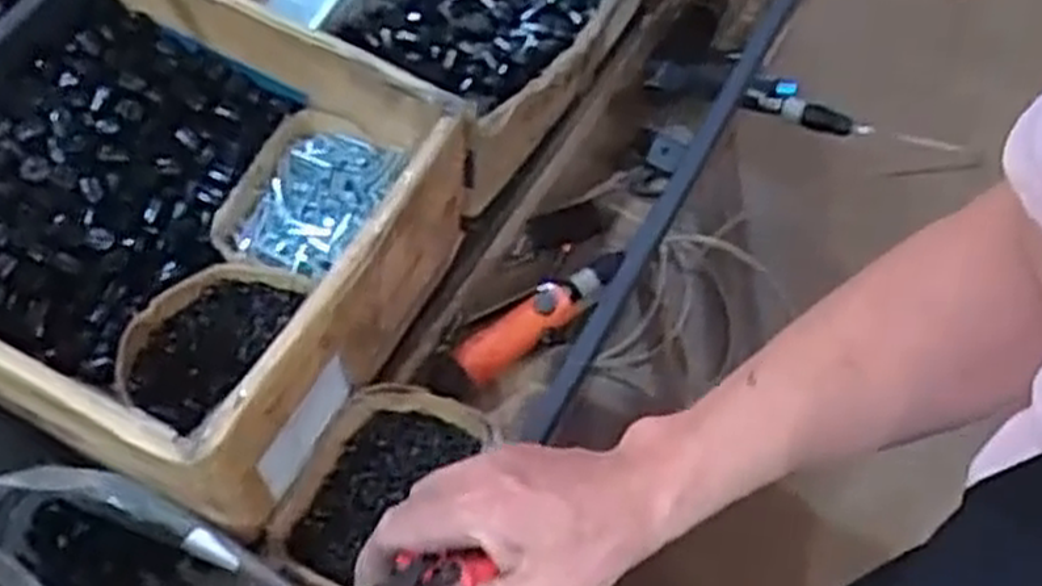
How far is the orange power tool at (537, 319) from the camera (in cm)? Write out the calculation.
Opposite edges: (461, 373), (623, 251)
True span parallel to the image plane ≈ 18.0 cm
Span in pixels = √((623 − 461)² + (373 − 251)²) = 203 px
Focal length ≈ 1040 px
Distance = focal length × true span / span in pixels = 1040 × 18.0 / 203 = 92.2 cm
